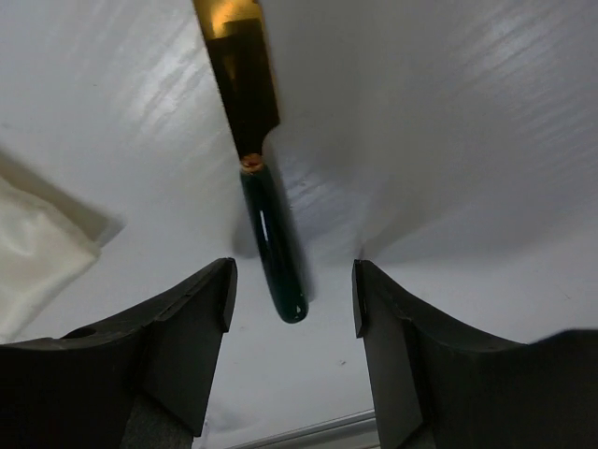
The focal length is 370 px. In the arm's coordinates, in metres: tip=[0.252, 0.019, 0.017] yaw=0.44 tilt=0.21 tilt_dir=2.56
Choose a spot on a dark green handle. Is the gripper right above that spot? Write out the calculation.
Dark green handle: pixel (273, 236)
Going straight down, the gripper lands at: (292, 268)
Gap right in the image ≈ -0.007 m
Gap up in the image ≈ 0.019 m
Image right, in the arm's axes = (cos(yaw), sin(yaw)) = (cos(0.44), sin(0.44)) = (0.905, 0.426)
Image up, in the arm's axes = (-sin(yaw), cos(yaw)) = (-0.426, 0.905)
Move = gap right × image right + gap up × image up = -0.007 × (0.905, 0.426) + 0.019 × (-0.426, 0.905) = (-0.014, 0.014) m
Goal = tip + move = (0.252, 0.019) + (-0.014, 0.014) = (0.238, 0.033) m
Distance to move = √((-0.014)² + 0.014²) = 0.01980 m
Lined up (within 0.02 m)? 0.01980 < 0.02, so yes
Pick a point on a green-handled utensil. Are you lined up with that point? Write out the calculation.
Green-handled utensil: pixel (231, 23)
Going straight down, the gripper lands at: (292, 268)
Gap right in the image ≈ -0.014 m
Gap up in the image ≈ 0.090 m
Image right, in the arm's axes = (cos(yaw), sin(yaw)) = (cos(0.44), sin(0.44)) = (0.905, 0.426)
Image up, in the arm's axes = (-sin(yaw), cos(yaw)) = (-0.426, 0.905)
Move = gap right × image right + gap up × image up = -0.014 × (0.905, 0.426) + 0.090 × (-0.426, 0.905) = (-0.051, 0.075) m
Goal = tip + move = (0.252, 0.019) + (-0.051, 0.075) = (0.201, 0.094) m
Distance to move = √((-0.051)² + 0.075²) = 0.091 m
Lined up (within 0.02 m)? 0.091 ≥ 0.02, so no
